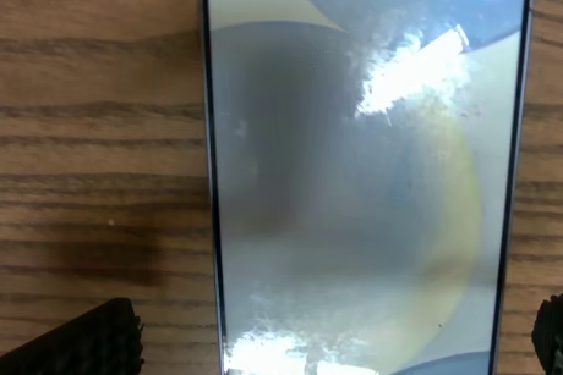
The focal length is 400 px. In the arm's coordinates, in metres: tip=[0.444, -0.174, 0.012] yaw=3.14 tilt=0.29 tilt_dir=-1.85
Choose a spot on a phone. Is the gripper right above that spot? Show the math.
Phone: pixel (365, 53)
Spot straight below the gripper: (321, 299)
Offset right in the picture ≈ 0.010 m
Offset up in the picture ≈ 0.063 m
Picture right, in the arm's axes = (cos(yaw), sin(yaw)) = (cos(3.14), sin(3.14)) = (-1.000, 0.002)
Picture up, in the arm's axes = (-sin(yaw), cos(yaw)) = (-0.002, -1.000)
Move = offset right × picture right + offset up × picture up = 0.010 × (-1.000, 0.002) + 0.063 × (-0.002, -1.000) = (-0.010, -0.063) m
Target = tip + move = (0.444, -0.174) + (-0.010, -0.063) = (0.434, -0.237) m
Length of the move = √((-0.010)² + (-0.063)²) = 0.064 m
Lined up (within 0.02 m)? 0.064 ≥ 0.02, so no
